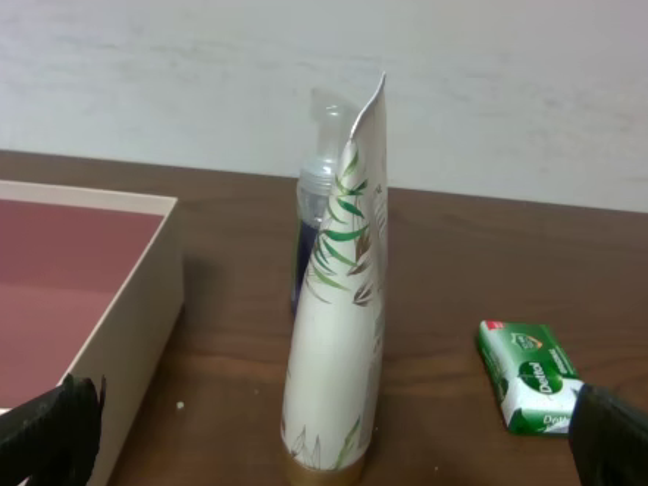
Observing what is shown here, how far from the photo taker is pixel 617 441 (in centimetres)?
7.9

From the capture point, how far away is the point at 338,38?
1.738ft

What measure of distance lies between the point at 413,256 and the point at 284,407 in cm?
27.7

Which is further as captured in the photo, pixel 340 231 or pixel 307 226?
pixel 307 226

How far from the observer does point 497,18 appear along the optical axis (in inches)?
20.31

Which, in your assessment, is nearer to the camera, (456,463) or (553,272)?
(456,463)

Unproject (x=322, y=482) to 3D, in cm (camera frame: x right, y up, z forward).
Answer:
(-0.1, -12.6, 24.9)

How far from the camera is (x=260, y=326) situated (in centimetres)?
37.2

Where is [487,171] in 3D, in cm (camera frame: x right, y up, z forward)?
(21.0, 9.3, 60.8)

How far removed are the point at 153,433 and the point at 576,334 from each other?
34.0cm

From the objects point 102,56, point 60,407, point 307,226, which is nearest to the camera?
point 60,407

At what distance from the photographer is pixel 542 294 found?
1.465ft

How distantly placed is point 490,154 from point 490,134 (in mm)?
27

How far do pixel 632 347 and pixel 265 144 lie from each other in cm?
44.4

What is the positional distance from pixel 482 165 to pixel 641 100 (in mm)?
196

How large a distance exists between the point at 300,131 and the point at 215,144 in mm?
108

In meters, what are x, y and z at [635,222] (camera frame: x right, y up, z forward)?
(0.410, 0.027, 0.613)

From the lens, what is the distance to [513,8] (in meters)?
0.511

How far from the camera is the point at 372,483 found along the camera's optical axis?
0.878 feet

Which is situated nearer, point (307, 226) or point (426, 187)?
point (307, 226)

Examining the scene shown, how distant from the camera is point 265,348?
0.351 m

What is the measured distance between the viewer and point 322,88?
55.3 centimetres

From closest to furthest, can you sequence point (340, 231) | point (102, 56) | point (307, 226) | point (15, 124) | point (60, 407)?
point (60, 407) < point (340, 231) < point (307, 226) < point (102, 56) < point (15, 124)
